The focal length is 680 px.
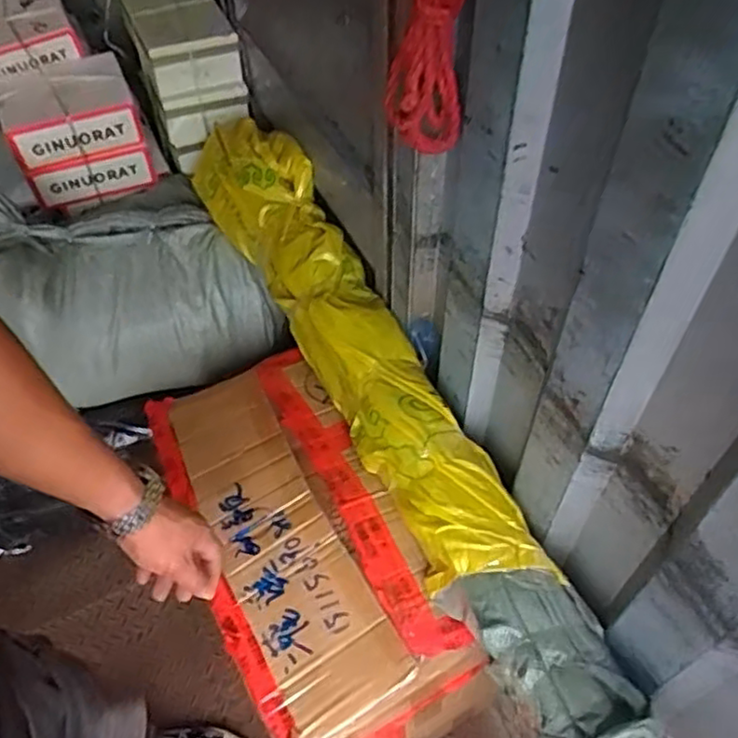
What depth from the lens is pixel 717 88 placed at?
35.8 cm

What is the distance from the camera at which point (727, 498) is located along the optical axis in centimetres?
47.0

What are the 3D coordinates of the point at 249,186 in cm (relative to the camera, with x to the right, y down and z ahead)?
(-19.7, -30.0, 111.3)

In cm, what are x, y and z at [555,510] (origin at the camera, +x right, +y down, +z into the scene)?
(20.0, 15.1, 72.3)

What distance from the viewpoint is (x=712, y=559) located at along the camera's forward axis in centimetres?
50.2

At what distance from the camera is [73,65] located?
1275 millimetres

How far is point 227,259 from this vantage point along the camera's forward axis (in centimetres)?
120.0

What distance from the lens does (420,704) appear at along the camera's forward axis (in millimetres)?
846

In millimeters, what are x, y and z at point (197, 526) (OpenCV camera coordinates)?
(-155, 143, 611)

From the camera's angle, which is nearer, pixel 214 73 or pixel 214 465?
pixel 214 465

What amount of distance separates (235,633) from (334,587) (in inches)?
5.30

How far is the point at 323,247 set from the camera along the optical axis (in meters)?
1.02

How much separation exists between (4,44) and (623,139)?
128.6 centimetres

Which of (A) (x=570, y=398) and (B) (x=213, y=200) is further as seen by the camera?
(B) (x=213, y=200)

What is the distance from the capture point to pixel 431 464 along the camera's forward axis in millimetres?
802

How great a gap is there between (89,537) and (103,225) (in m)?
0.63

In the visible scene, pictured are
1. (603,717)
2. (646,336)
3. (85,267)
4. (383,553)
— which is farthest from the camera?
(85,267)

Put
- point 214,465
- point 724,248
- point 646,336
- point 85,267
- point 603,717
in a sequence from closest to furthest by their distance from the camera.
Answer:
1. point 724,248
2. point 646,336
3. point 603,717
4. point 214,465
5. point 85,267

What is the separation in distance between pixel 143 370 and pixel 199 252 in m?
0.24

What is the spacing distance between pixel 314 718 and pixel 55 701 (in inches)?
13.68

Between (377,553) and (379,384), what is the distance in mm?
215

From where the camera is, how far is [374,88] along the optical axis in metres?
0.80

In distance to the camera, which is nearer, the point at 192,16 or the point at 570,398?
the point at 570,398
